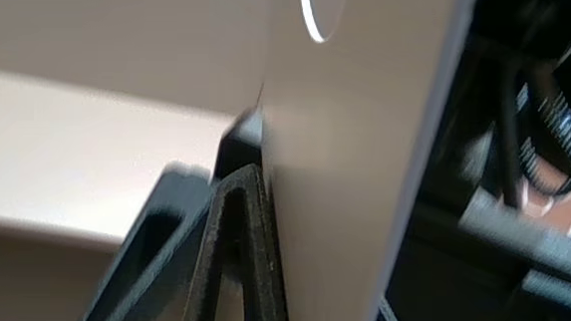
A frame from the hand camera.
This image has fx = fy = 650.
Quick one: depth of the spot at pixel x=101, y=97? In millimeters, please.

Around 1132 millimeters

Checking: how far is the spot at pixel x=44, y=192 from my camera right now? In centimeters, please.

Around 88.1 centimeters

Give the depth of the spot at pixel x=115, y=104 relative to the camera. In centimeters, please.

Around 113.2 centimeters

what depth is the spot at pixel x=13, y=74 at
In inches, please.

Around 43.2 inches

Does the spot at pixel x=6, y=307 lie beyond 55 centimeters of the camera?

Yes

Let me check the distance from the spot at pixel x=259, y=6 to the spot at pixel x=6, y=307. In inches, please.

Around 27.1 inches

